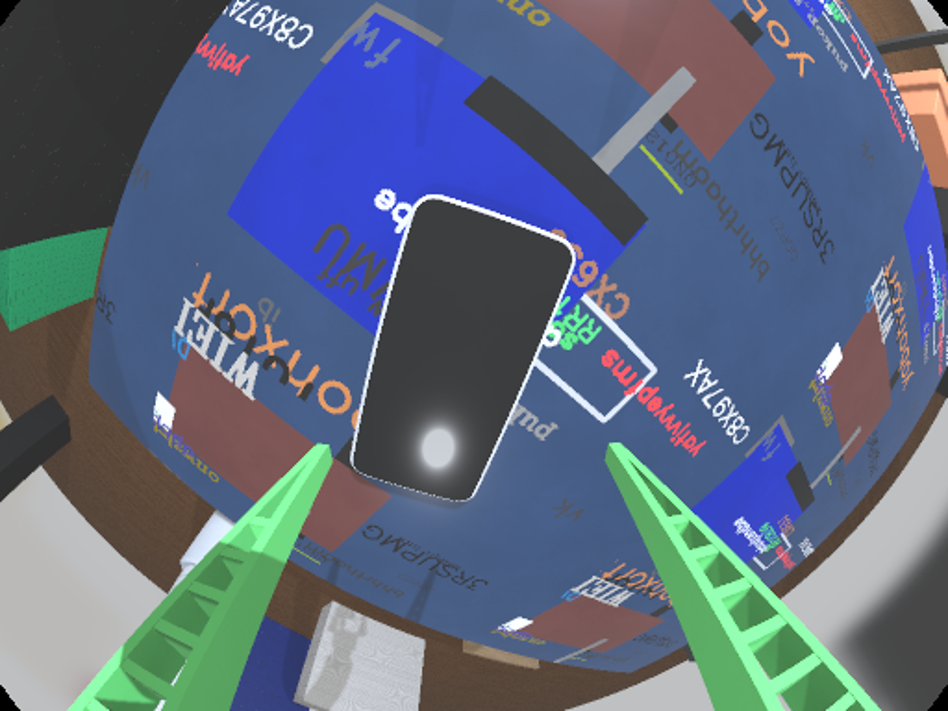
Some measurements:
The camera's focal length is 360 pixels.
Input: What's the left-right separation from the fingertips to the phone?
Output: Left by 6 mm
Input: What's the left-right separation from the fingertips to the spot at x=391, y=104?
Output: Left by 35 mm
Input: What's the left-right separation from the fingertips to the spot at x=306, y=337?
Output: Left by 86 mm
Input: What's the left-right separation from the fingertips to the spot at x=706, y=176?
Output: Right by 122 mm
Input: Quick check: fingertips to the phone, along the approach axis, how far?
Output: About 90 mm
